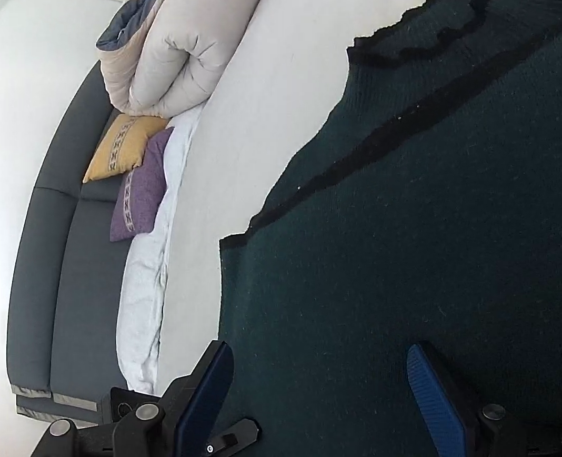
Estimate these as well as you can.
The dark grey sofa seen at 66,260 appears at a camera distance of 1.52 m.
Relative to the camera, the purple cushion seen at 142,189 sits at a depth of 1.30 m.
Measured from the camera, the white bed seen at 266,97 is 0.44 m away.
The distance from the dark green sweater seen at 513,239 to the dark grey sofa seen at 66,260 is 1.92 m.
From the viewpoint of this photo, the dark green sweater seen at 513,239 is 0.09 m away.
From where the picture was taken, the yellow cushion seen at 121,147 is about 1.44 m away.
A string stretched from the yellow cushion seen at 121,147 to the purple cushion seen at 142,189 would measure 0.33 m.
